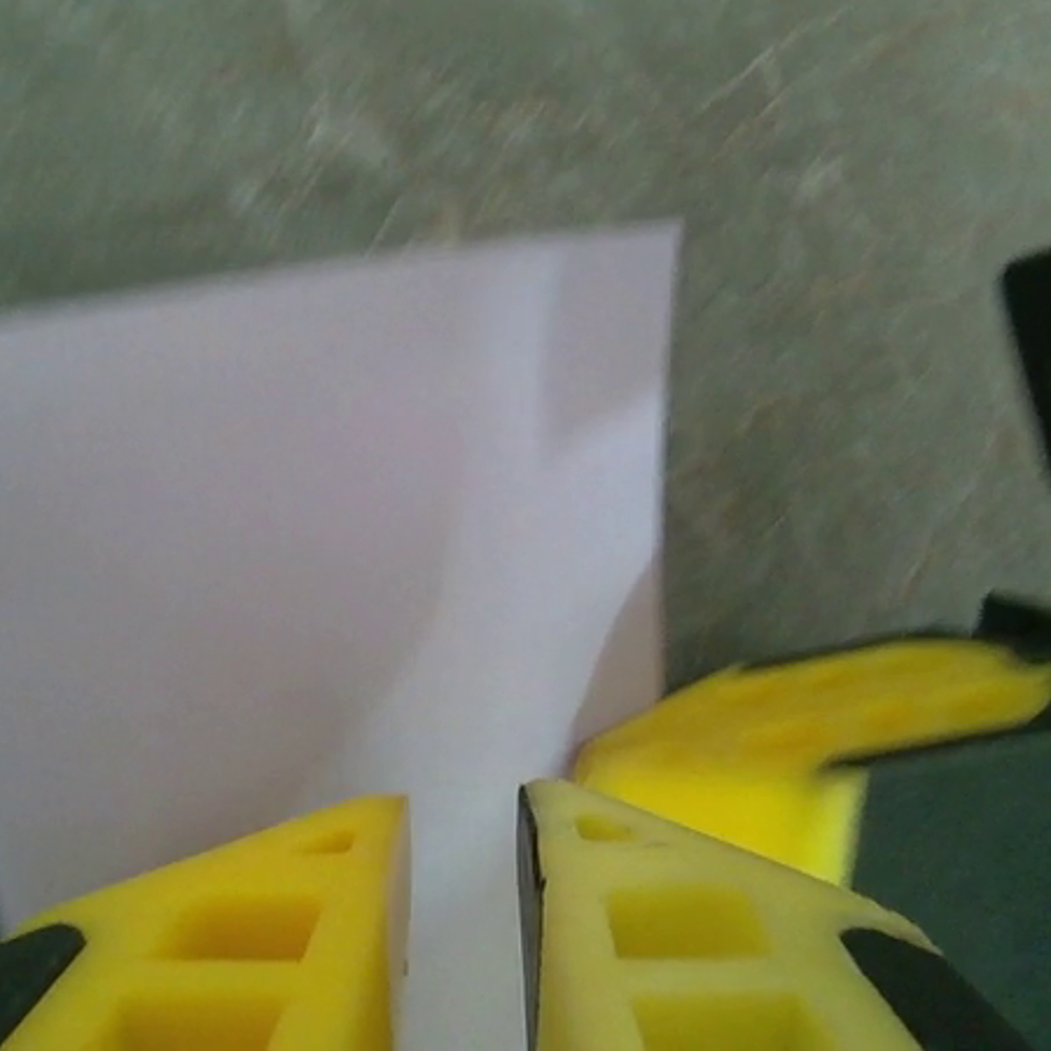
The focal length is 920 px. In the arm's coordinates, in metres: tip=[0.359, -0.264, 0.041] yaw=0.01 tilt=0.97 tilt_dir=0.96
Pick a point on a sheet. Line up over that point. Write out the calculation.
Sheet: pixel (279, 538)
Going straight down, the gripper lands at: (327, 821)
Error right in the picture ≈ -0.009 m
Error up in the picture ≈ 0.034 m
Picture right, in the arm's axes = (cos(yaw), sin(yaw)) = (cos(0.01), sin(0.01)) = (1.000, 0.010)
Picture up, in the arm's axes = (-sin(yaw), cos(yaw)) = (-0.010, 1.000)
Move = error right * picture right + error up * picture up = -0.009 * (1.000, 0.010) + 0.034 * (-0.010, 1.000) = (-0.009, 0.034) m
Goal = tip + move = (0.359, -0.264) + (-0.009, 0.034) = (0.350, -0.230) m
Length of the move = sqrt((-0.009)^2 + 0.034^2) = 0.035 m
Lined up already (within 0.02 m)? 0.035 >= 0.02, so no
